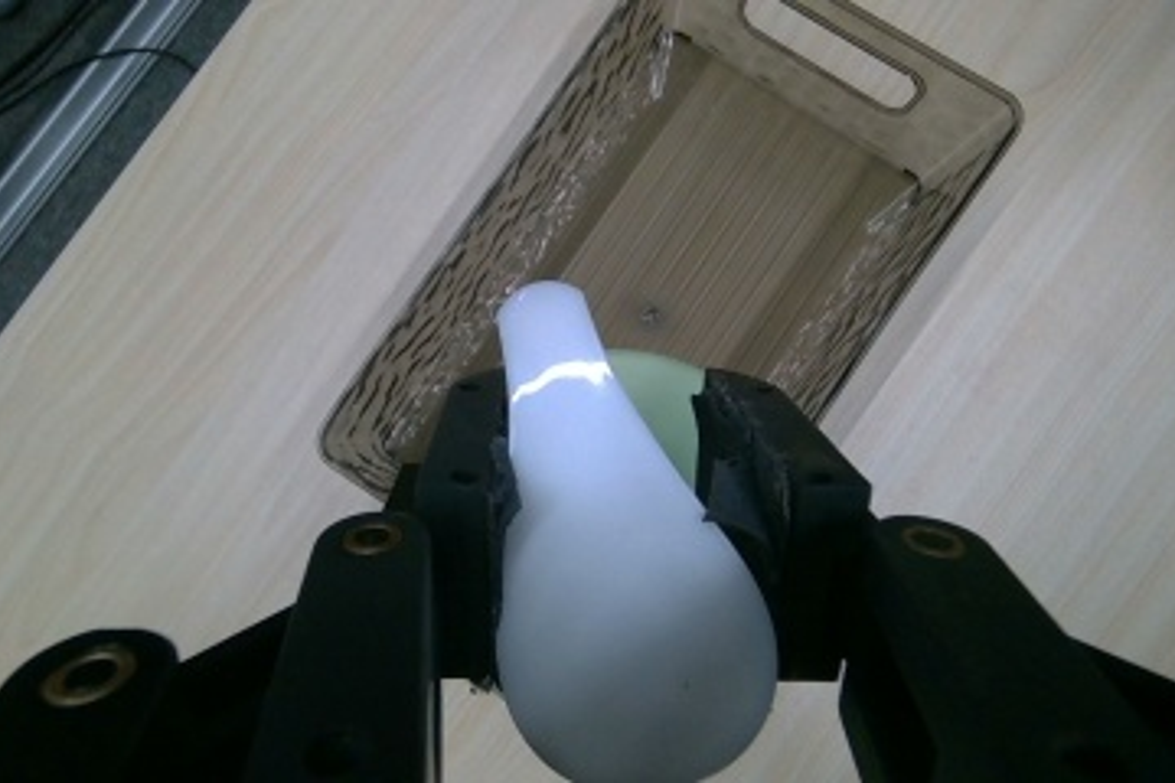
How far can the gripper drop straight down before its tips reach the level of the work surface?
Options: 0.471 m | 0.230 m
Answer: 0.230 m
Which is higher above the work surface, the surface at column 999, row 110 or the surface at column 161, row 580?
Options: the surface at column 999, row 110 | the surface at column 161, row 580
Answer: the surface at column 999, row 110
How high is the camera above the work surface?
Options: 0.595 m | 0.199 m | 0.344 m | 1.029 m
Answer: 0.344 m
